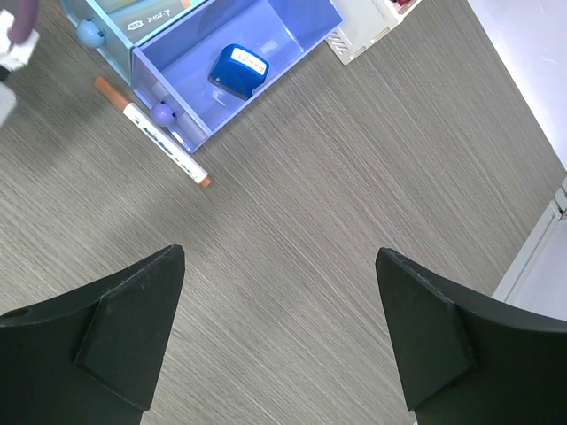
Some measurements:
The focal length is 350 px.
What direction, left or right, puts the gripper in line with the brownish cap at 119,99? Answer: For the brownish cap at 119,99, it's left.
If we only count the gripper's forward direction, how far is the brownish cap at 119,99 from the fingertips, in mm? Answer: Estimated 170 mm.
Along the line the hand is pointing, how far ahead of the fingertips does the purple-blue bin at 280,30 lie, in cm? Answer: Close to 29 cm.
